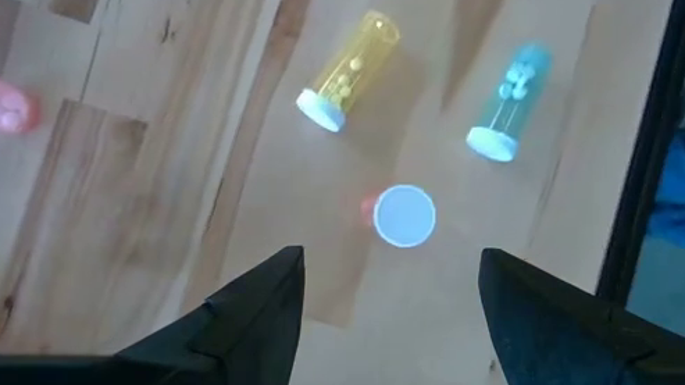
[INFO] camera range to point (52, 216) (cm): 24
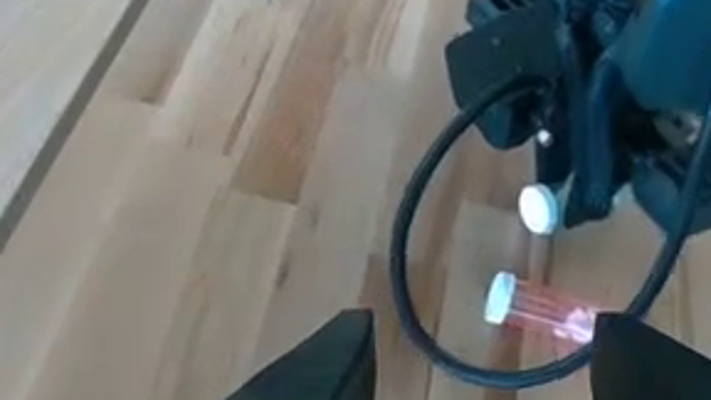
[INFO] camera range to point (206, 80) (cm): 49
